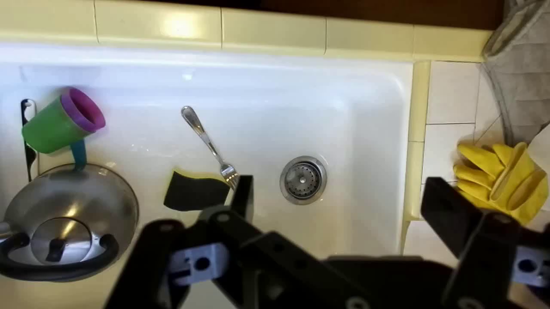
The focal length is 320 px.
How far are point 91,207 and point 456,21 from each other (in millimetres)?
765

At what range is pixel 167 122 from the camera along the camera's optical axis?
60.5 cm

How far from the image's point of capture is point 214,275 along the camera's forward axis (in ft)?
0.38

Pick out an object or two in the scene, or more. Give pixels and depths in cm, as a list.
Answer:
- fork (206, 140): 62.9 cm
- green cup (53, 126): 49.7 cm
- white sink (378, 141): 64.3 cm
- sponge (196, 192): 64.2 cm
- desk (271, 36): 45.0 cm
- drain (303, 179): 71.0 cm

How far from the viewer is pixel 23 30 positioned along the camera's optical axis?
37.2cm

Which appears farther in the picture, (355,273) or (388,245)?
(388,245)

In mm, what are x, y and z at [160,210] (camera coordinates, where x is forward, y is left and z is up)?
(628, 232, -110)

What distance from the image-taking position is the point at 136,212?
58.2 cm

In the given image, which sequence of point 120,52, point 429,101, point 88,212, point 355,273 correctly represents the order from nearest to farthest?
point 355,273
point 120,52
point 88,212
point 429,101

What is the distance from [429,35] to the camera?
52.1cm

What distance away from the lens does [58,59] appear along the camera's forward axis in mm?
411

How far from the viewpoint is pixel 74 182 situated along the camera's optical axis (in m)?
0.50

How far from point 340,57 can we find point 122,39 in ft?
1.01

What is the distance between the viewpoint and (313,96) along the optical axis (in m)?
0.67

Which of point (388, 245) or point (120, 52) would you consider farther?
point (388, 245)

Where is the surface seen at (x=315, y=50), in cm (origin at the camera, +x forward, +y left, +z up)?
(47.3, -5.8, 15.8)

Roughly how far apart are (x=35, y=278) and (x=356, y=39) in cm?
55.5

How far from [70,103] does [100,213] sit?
178mm
